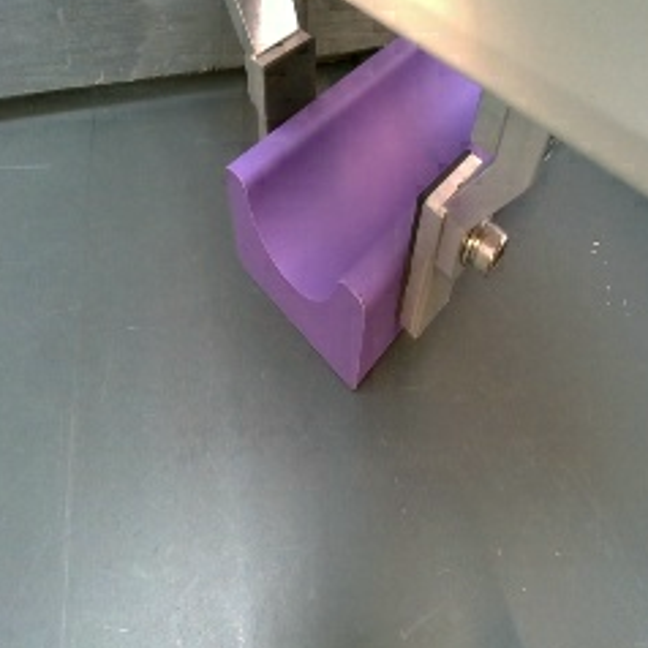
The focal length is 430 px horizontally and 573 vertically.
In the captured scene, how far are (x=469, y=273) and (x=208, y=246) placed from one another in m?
0.100

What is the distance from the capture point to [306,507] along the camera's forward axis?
0.122 meters

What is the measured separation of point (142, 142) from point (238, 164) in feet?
0.255

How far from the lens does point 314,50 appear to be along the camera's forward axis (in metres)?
0.148

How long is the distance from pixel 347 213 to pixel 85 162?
4.63 inches

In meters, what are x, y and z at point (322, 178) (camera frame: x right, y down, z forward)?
(0.000, -0.039, 0.153)

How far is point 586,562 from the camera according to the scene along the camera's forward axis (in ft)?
0.387

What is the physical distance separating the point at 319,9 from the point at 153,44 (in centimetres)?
7.9

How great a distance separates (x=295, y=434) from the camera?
131 millimetres

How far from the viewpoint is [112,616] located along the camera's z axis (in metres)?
0.108

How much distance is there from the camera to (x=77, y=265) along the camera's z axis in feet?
0.516

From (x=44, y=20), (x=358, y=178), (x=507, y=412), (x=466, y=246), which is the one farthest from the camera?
(x=44, y=20)

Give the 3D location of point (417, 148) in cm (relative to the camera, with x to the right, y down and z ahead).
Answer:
(3.8, -5.3, 17.1)

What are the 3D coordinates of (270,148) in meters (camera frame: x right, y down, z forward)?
(-0.018, -0.044, 0.141)

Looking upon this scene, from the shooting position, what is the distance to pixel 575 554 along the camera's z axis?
119 millimetres

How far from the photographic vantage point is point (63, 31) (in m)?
0.186

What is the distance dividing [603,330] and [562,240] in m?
0.033

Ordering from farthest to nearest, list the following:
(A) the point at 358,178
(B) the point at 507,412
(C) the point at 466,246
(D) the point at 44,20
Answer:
(D) the point at 44,20
(A) the point at 358,178
(B) the point at 507,412
(C) the point at 466,246

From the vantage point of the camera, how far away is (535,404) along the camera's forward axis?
0.139m

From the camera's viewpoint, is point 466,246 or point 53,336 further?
point 53,336

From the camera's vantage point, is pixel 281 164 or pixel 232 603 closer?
pixel 232 603

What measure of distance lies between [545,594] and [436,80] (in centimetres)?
15.1
